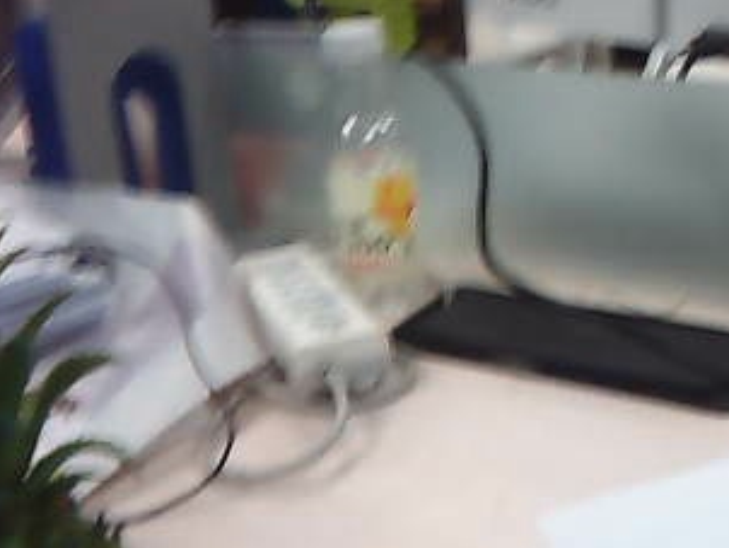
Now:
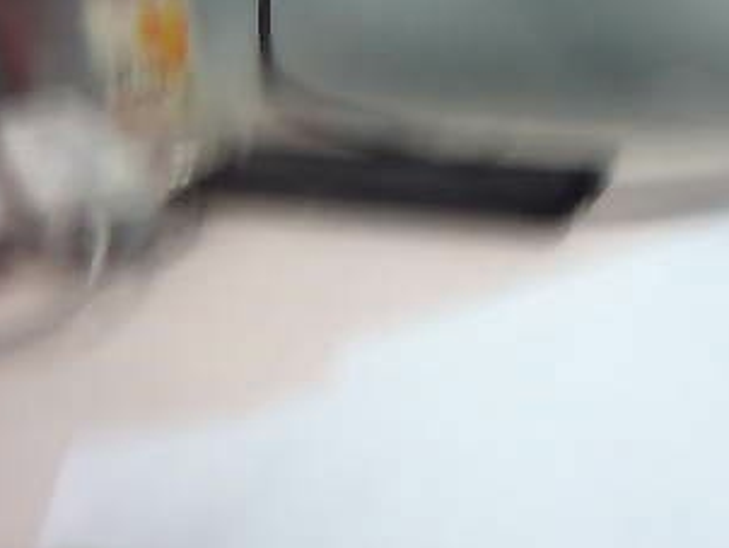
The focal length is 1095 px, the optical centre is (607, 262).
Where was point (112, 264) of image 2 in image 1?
[349, 411]
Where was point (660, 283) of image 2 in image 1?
out of view
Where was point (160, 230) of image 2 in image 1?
[384, 375]
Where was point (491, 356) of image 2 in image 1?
[683, 536]
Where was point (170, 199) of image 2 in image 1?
[390, 344]
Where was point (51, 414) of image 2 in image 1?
out of view
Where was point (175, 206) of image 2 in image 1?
[395, 351]
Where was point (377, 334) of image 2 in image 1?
[581, 501]
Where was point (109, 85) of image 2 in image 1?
[346, 238]
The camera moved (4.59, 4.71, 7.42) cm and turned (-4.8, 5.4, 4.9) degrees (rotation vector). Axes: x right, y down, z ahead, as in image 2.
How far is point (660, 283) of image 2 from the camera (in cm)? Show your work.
Same point in image 1: out of view, so can't triangulate
Depth by eye ≈ 52.8 cm
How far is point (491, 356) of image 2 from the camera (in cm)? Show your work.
Same point in image 1: (683, 536)
Lens distortion: small
With the camera's turn undone = (683, 536) rotated by (4.8, -5.4, -4.9) degrees = (598, 437)
Shift in x = 598 − 491 = 107 px
Pixels from centre = 598 − 607 = -9 px
Depth = (focal length × move right − pixels from centre × move ahead) / shift = (1095 × 4.59 − (-9) × 7.42) / 107 = (5026.05 − (-66.78)) / 107 = 5092.83 / 107 = 47.6 cm
